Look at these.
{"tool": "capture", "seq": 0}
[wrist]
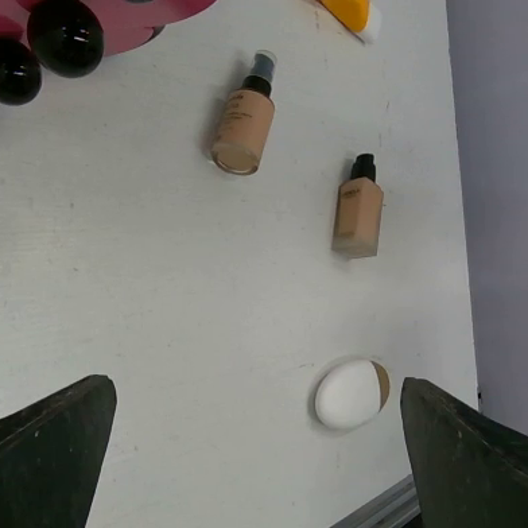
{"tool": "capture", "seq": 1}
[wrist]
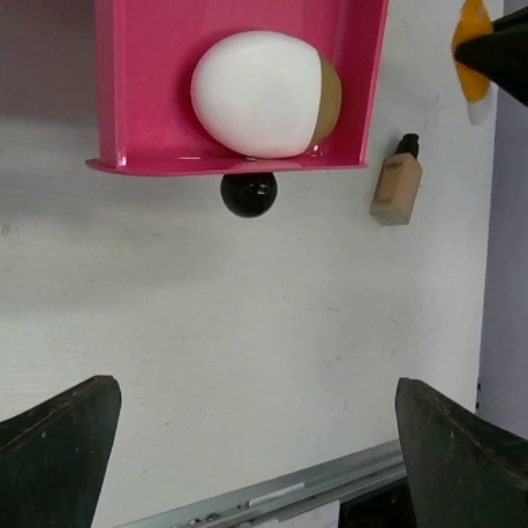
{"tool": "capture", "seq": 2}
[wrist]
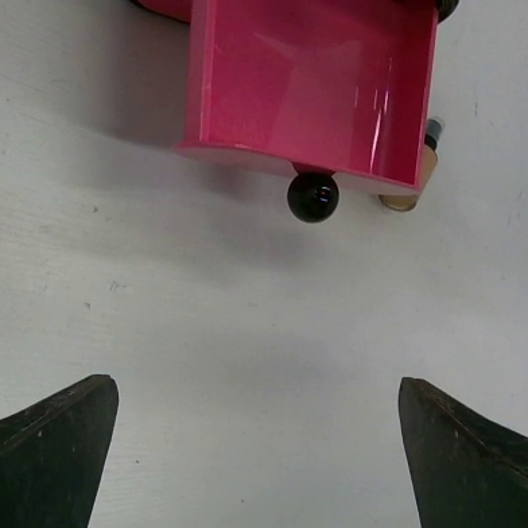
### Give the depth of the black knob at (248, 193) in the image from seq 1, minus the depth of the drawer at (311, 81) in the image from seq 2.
-4.4cm.

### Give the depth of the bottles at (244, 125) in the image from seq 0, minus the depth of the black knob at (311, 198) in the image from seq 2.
7.5cm.

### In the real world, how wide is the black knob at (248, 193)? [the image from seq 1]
About 2.9cm.

